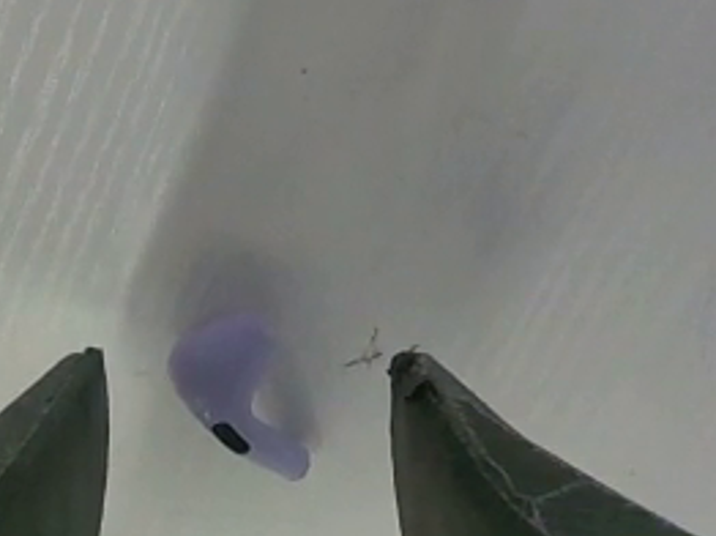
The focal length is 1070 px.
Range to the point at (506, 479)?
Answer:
9.8 centimeters
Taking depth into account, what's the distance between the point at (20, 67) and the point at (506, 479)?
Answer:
8.6 centimeters
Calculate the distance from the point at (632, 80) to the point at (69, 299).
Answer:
8.8 centimeters
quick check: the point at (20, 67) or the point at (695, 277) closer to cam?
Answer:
The point at (20, 67)
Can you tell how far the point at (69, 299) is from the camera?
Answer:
15.8 centimeters
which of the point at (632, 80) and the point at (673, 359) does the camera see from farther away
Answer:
The point at (673, 359)
